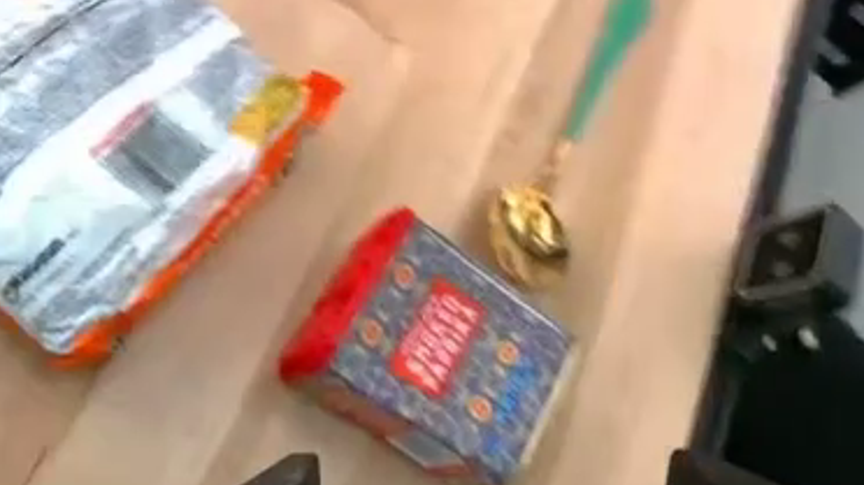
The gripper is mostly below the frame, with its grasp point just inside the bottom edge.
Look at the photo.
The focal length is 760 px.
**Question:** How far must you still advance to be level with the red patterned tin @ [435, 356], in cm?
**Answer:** 13.3cm

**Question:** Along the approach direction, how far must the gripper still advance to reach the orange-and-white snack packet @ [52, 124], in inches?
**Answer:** 4.8in

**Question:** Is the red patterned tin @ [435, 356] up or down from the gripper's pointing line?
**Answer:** down

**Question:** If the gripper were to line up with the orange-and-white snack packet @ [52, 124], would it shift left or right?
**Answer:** left

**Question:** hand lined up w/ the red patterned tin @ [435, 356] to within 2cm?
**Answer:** no

